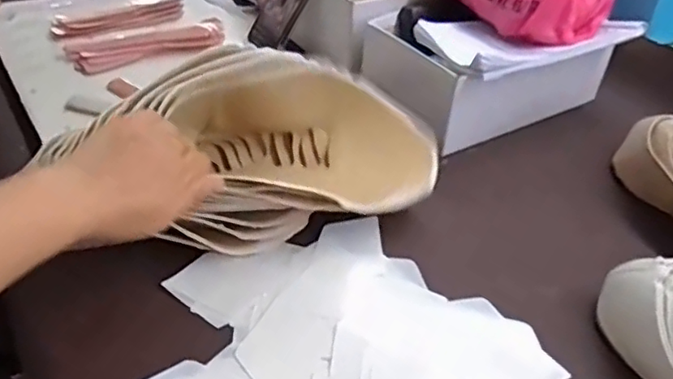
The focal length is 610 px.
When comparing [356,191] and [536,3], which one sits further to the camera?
[536,3]

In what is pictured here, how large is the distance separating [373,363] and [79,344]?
0.730 feet

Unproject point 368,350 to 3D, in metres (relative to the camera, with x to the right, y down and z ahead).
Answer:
(0.023, 0.117, 0.436)

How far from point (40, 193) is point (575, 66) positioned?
1.802ft

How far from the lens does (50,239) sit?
37.1cm

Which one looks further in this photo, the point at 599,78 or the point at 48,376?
the point at 599,78

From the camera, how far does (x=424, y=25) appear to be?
2.191 ft

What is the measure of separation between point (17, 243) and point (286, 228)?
0.233m

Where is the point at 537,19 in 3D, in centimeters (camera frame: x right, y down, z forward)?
(20.6, -17.1, 64.4)

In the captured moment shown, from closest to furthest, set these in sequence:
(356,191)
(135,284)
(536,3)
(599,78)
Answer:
(135,284), (356,191), (536,3), (599,78)

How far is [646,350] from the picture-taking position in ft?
1.345

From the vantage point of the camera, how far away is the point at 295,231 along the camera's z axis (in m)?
0.542

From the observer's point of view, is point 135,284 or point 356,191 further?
point 356,191

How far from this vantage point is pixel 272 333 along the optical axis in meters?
0.449

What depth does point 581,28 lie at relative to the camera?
2.178 feet

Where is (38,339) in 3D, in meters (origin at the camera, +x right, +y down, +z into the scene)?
(-0.230, 0.116, 0.462)

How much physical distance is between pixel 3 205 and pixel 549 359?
0.379 metres

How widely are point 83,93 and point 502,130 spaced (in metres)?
0.463

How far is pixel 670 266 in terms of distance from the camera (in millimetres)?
438

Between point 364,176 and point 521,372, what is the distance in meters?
0.218

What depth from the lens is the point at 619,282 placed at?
461mm

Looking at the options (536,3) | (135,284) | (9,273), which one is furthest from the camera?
(536,3)

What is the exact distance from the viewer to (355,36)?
27.83 inches
